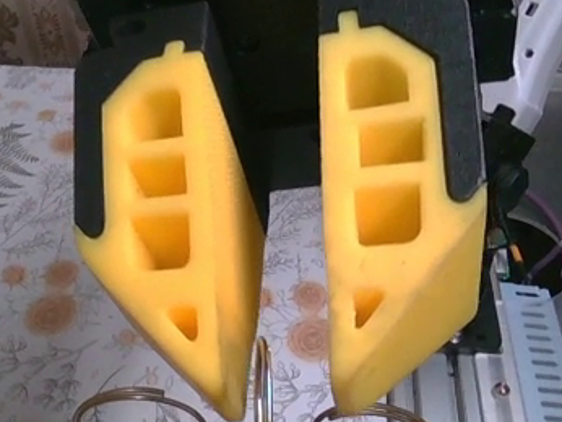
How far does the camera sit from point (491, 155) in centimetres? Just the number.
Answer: 40.8
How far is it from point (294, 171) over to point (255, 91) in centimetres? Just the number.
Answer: 2.6
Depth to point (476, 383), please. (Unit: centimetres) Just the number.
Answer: 44.6
